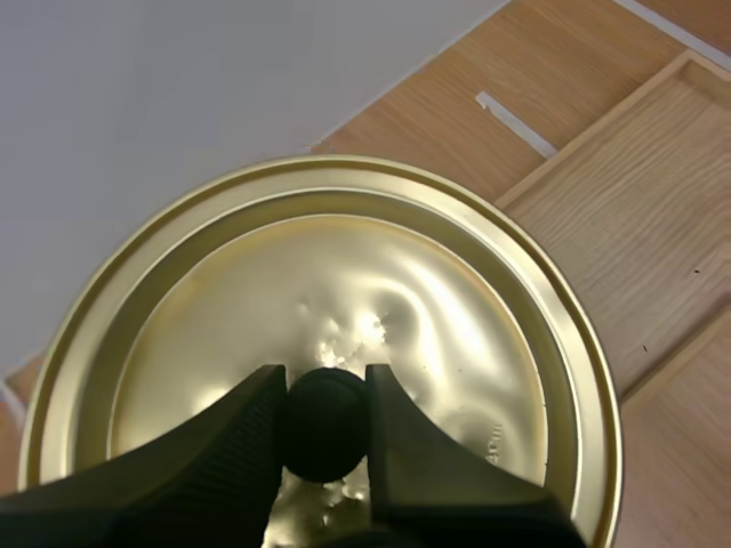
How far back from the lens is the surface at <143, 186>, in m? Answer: Looks like 0.387 metres.
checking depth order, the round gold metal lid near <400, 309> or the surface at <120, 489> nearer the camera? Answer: The surface at <120, 489> is closer to the camera.
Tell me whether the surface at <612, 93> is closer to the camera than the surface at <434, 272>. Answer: no
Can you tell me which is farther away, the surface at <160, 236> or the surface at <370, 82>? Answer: The surface at <370, 82> sits farther back.
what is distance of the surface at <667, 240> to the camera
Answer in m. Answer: I'd say 0.314 metres.
